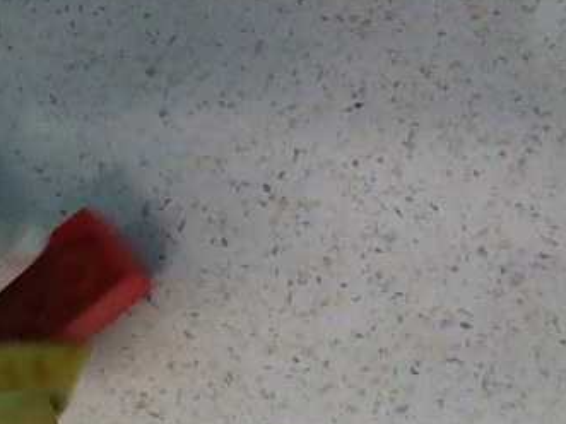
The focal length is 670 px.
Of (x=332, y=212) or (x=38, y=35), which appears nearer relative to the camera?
(x=332, y=212)

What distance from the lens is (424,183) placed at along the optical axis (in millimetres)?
222

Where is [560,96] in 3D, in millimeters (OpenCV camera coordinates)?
(91, -38, 209)

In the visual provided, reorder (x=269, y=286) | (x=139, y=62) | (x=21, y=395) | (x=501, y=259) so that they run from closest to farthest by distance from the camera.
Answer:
(x=21, y=395)
(x=501, y=259)
(x=269, y=286)
(x=139, y=62)

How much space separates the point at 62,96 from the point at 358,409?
0.537ft

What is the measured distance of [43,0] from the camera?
0.910 ft

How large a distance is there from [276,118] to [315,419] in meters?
0.10

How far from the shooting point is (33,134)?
273 mm

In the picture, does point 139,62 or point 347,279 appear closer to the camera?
point 347,279

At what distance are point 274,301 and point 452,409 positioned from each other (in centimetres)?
6.9

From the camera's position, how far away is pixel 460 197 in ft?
0.71

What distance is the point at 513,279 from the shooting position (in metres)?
0.21

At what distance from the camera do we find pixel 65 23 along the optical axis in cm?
27.3

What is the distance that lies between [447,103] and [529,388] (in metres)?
0.10

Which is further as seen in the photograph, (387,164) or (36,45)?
(36,45)

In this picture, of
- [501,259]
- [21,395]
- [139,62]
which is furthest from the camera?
[139,62]

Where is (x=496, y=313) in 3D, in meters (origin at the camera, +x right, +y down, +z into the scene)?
(0.069, 0.033, 0.211)

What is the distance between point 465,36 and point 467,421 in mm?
127

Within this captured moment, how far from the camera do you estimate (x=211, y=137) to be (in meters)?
0.25

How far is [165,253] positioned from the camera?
250mm

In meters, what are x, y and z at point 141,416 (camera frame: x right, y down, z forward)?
(-0.050, 0.072, 0.248)

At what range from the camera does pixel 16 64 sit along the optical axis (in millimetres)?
279

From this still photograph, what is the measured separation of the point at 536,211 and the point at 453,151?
0.03 m
